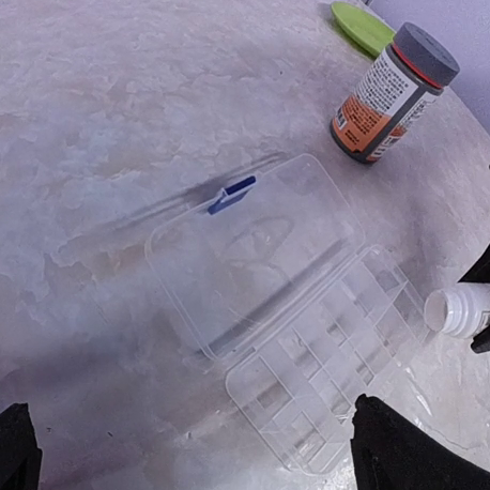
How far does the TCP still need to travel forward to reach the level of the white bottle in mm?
around 67 mm
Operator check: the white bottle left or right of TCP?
right
